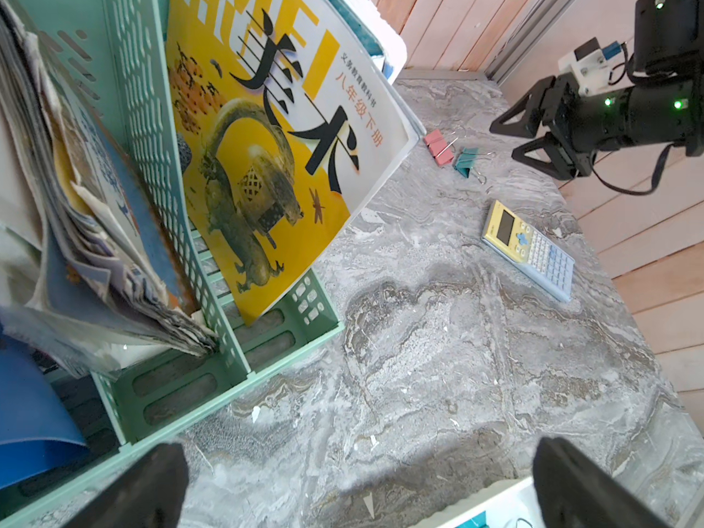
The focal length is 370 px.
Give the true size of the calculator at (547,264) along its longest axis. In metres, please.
0.16 metres
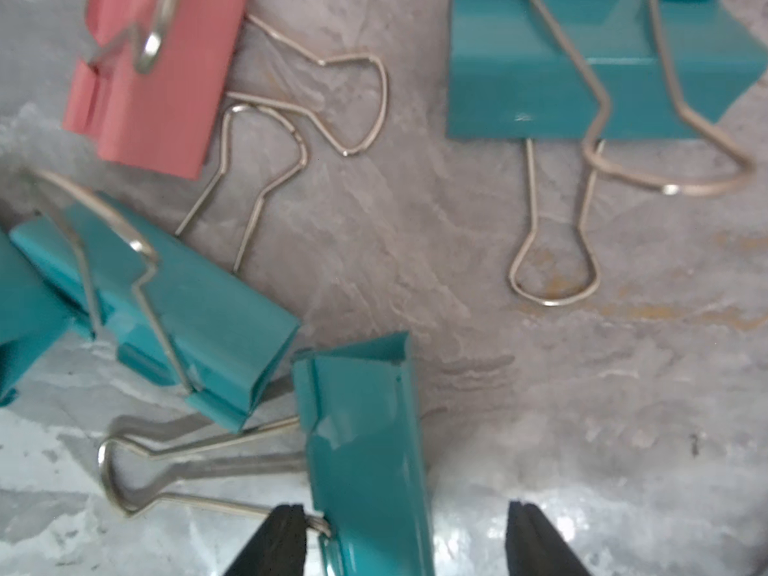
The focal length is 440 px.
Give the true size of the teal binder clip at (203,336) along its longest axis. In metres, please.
0.05 metres
